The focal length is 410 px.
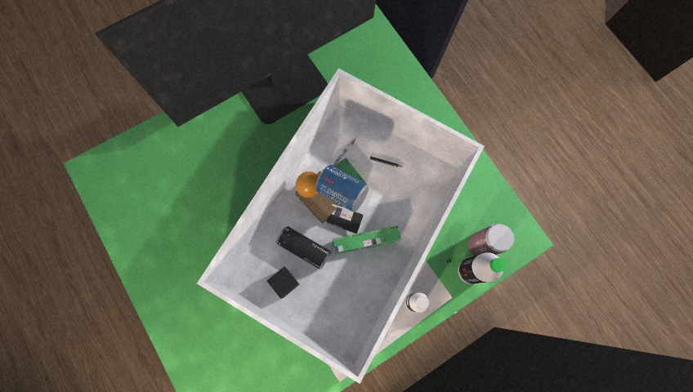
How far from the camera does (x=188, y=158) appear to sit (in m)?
1.126

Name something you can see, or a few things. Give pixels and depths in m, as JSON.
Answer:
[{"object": "can", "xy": [303, 247], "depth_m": 1.021}, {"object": "jar", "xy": [491, 240], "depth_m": 0.955}, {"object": "bottle", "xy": [481, 269], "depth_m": 0.928}]

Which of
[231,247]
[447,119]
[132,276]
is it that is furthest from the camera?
[447,119]

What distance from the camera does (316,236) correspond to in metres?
1.082

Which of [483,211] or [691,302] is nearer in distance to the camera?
[483,211]

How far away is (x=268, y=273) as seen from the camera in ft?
3.461

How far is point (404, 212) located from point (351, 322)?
31.6cm

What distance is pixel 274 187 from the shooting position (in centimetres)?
100.8

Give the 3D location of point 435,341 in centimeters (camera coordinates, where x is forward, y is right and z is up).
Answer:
(193.3, 41.4, -68.2)

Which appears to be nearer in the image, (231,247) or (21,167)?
(231,247)

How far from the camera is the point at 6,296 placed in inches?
75.59

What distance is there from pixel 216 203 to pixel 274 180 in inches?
8.73

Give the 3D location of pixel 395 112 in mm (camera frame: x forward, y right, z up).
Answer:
(1042, 125, 211)

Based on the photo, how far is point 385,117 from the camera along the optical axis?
1.096 meters

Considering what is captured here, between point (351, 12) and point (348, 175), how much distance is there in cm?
43.7

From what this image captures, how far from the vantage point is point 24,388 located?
5.998 feet

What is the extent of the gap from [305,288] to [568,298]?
1.538 m

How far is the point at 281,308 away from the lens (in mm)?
1035
